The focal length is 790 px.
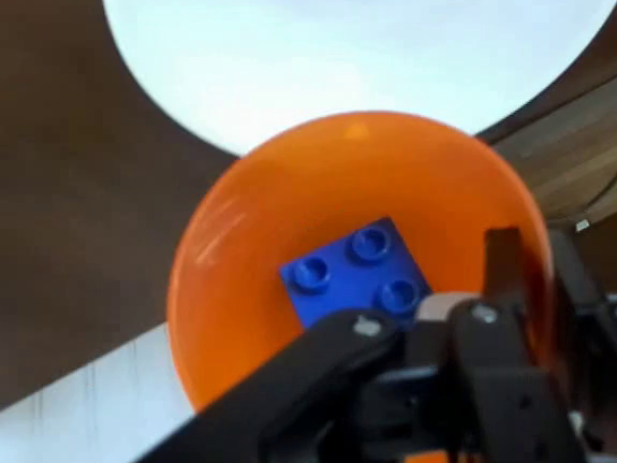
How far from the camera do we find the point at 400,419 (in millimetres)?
121

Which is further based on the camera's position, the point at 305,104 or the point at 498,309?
the point at 305,104

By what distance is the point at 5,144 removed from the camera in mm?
254

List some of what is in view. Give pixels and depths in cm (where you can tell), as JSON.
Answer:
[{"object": "orange cup", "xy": [336, 170]}, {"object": "white bowl", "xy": [379, 15], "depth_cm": 22.0}, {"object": "blue block", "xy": [353, 273]}]

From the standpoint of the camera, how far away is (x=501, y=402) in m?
0.097

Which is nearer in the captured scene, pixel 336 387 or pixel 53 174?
pixel 336 387

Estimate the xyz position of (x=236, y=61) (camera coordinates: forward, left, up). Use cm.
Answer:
(21.3, 1.9, 4.6)

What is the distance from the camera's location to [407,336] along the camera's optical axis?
0.123 metres

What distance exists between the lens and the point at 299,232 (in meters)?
0.193

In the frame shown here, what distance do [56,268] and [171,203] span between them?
5.4 centimetres

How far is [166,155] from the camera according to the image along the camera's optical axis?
0.892ft

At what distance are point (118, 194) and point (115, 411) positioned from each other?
259mm

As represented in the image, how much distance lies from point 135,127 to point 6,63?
44 mm

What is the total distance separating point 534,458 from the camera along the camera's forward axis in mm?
87

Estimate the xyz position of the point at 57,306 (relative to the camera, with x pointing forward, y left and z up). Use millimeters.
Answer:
(331, 100, -30)

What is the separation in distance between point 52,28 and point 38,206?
0.254 ft

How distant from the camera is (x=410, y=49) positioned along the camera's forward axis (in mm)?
228
